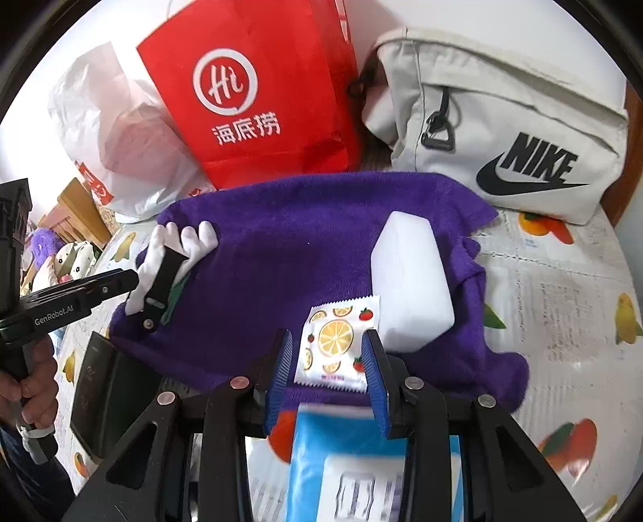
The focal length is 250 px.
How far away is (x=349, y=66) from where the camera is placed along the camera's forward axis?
0.202m

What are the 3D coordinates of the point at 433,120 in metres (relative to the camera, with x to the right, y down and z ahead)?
(0.100, -0.142, 0.183)

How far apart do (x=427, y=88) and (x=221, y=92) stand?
0.693 feet

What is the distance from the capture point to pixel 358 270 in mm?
207

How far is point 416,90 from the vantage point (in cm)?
17.6

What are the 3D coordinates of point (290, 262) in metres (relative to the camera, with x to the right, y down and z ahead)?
(-0.034, -0.010, 0.228)

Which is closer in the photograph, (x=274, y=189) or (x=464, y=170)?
(x=464, y=170)

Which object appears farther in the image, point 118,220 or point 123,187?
point 118,220

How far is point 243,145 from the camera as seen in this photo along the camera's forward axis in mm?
259

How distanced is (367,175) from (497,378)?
0.206 meters

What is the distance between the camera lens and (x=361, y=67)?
0.740ft

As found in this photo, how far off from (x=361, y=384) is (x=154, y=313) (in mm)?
206

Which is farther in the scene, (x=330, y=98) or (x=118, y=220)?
(x=118, y=220)

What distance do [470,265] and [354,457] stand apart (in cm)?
13.2

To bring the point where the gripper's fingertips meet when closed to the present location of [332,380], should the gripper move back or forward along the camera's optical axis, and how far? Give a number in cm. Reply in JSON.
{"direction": "forward", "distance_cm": 2.3}

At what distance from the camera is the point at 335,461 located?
0.088 m

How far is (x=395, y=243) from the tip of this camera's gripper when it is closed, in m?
0.073

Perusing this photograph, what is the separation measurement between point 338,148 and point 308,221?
0.288 feet

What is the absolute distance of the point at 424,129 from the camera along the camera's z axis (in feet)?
0.634

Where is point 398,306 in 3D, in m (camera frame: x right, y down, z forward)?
(0.038, 0.018, 0.128)

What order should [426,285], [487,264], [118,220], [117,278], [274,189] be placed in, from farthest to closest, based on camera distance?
[118,220]
[274,189]
[487,264]
[117,278]
[426,285]

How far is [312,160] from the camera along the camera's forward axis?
0.260 metres

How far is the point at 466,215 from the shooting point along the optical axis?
0.640ft

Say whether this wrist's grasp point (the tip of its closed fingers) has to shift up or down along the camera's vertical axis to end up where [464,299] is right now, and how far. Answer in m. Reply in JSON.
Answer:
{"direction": "up", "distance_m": 0.019}

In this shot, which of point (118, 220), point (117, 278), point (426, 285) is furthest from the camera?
point (118, 220)

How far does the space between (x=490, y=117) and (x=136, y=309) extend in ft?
1.245

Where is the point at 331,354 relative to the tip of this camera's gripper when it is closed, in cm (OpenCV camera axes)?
(0.2, 1.8, 3.1)
